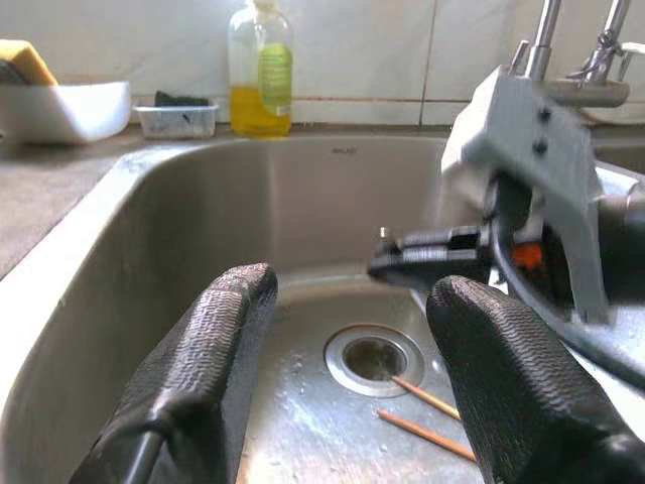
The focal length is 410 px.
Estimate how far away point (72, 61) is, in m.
0.433
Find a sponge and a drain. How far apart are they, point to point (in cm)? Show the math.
Sponge: at (18, 52), depth ~ 32.2 cm
Drain: at (366, 355), depth ~ 44.2 cm
Gap in the image plane ~ 39.4 cm
Depth gap = 44.2 - 32.2 = 12.0 cm
Straight-line distance = sqrt(gap in the image plane**2 + depth gap**2) = sqrt(39.4**2 + 12.0**2) = 41.2 cm
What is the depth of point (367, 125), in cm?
52.2
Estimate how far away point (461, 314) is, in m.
0.088
